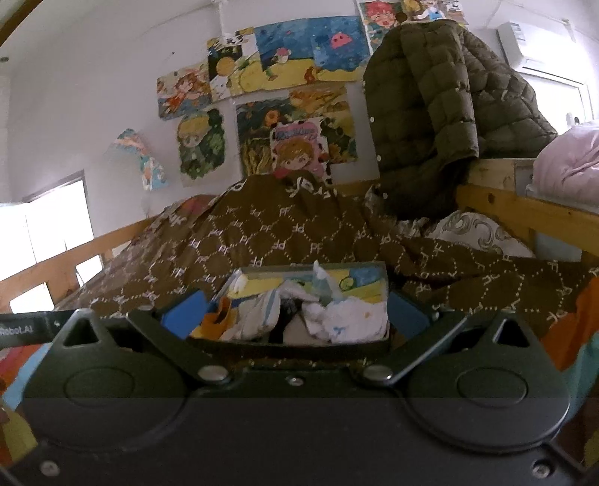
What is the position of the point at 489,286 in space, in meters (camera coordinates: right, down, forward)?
(0.319, 0.095, 0.385)

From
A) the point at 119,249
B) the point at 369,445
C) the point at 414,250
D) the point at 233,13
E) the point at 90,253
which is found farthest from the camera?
the point at 233,13

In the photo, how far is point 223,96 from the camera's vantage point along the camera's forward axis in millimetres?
1216

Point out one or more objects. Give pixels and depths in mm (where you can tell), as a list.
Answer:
- wooden rail (524, 209): 389 mm
- tray (300, 350)

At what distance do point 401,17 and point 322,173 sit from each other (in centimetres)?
93.0

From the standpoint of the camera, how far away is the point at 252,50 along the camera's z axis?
3.763 feet

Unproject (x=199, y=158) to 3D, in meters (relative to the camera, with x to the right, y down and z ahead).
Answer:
(-0.500, -0.359, 1.301)

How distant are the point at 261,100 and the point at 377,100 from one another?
1.979ft

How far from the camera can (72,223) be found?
4.893 feet

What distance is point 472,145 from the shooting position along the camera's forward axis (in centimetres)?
55.3

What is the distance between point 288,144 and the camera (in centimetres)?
124.0

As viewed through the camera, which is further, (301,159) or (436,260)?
(301,159)

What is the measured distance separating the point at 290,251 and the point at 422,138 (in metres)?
0.511

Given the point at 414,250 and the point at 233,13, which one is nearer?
the point at 414,250

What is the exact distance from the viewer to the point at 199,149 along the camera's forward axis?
1.290 metres

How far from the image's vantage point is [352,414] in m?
0.044

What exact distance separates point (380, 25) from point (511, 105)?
0.808m

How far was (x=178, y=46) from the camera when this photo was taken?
116.9 cm
